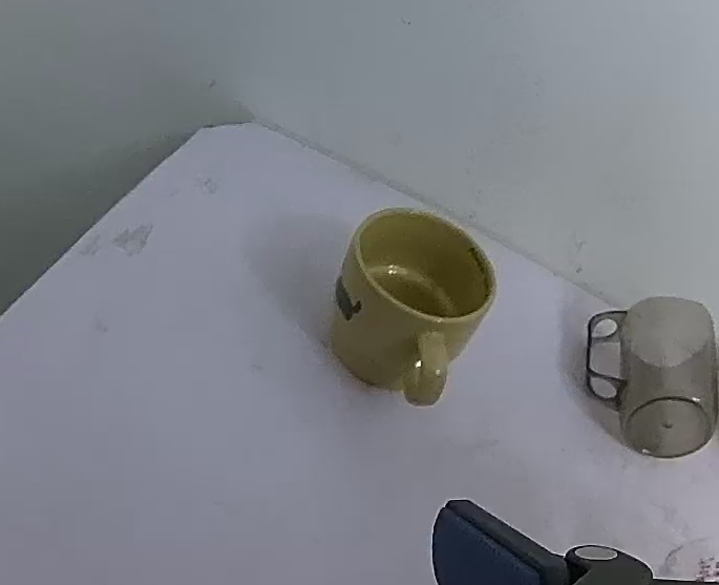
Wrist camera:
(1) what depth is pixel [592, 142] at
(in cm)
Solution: 53.1 centimetres
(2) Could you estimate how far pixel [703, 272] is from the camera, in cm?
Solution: 55.5 centimetres
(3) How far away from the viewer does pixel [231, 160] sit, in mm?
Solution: 583 millimetres
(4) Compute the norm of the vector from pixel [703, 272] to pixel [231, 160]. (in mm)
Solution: 367 millimetres
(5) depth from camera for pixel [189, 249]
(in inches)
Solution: 20.0 inches
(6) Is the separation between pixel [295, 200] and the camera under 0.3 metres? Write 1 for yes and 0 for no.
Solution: 0
